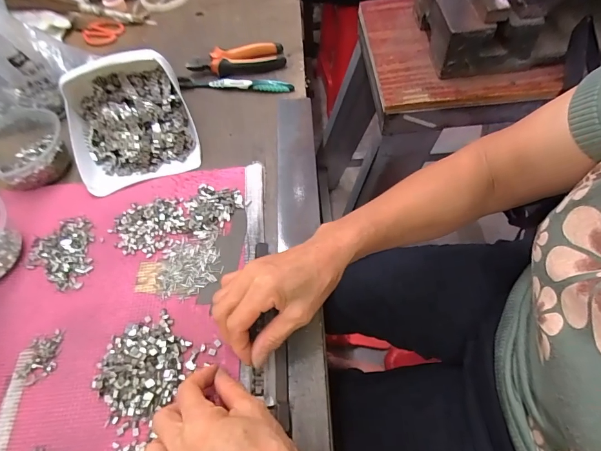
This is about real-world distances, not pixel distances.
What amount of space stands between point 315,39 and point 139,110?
1466mm

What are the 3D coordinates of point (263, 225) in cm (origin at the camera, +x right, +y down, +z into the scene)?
(-4.3, 0.0, 41.8)

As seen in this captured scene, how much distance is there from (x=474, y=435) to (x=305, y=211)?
0.325 meters

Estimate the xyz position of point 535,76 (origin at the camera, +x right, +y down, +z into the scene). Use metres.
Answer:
(0.360, -0.228, 0.556)

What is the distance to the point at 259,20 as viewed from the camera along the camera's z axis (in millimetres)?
641

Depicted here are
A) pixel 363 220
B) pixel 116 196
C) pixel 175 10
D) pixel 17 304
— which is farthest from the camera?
pixel 175 10

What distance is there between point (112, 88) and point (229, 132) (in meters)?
0.166

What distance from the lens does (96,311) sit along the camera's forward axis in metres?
0.378

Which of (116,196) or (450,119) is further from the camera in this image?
(450,119)

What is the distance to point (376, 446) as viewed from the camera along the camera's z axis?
0.473m

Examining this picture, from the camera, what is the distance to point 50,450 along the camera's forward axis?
12.50 inches

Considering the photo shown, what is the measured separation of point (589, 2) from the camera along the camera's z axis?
0.522 metres

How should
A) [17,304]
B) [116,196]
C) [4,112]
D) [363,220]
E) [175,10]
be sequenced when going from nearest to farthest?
1. [363,220]
2. [17,304]
3. [116,196]
4. [4,112]
5. [175,10]

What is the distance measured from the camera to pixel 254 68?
22.02 inches

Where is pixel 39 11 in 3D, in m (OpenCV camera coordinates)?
(-0.486, -0.398, 0.659)

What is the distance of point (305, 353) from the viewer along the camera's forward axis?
0.353 meters

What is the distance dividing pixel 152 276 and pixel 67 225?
0.136 meters

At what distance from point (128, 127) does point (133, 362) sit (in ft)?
0.954

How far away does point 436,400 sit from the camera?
1.631 feet

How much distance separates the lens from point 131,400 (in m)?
0.323

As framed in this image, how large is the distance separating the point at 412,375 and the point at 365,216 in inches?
12.48

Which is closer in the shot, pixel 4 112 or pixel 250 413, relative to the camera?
pixel 250 413
